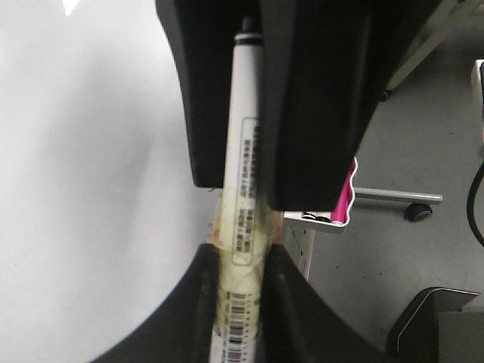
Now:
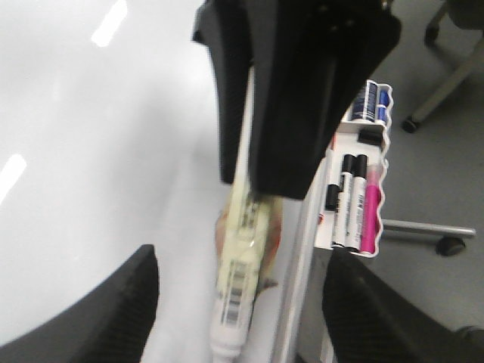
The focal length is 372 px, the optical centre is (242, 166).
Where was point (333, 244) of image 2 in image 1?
[304, 215]
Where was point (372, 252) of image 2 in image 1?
[343, 221]
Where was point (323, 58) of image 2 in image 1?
moved
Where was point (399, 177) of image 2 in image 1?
[371, 145]
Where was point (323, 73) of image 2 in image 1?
moved
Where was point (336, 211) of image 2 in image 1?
hidden
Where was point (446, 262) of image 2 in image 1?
[413, 227]
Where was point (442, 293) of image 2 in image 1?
[409, 257]
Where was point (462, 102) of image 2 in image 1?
[434, 70]
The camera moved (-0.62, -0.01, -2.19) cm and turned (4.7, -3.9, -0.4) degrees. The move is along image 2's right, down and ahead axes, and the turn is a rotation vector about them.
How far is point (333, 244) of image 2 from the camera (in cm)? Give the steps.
Match in image 1: (304, 215)
Lens distortion: small
Without the rotation = (304, 215) rotated by (-4.7, 3.9, 0.4) degrees = (331, 248)
Shift in y = 248 − 244 = 4 px, too small to triangulate
Depth ≈ 44.5 cm
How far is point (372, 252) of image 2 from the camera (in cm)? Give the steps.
Match in image 1: (343, 221)
Lens distortion: small
Without the rotation = (343, 221) rotated by (-4.7, 3.9, 0.4) degrees = (372, 255)
Shift in y = 255 − 252 = 3 px, too small to triangulate
Depth ≈ 42.8 cm
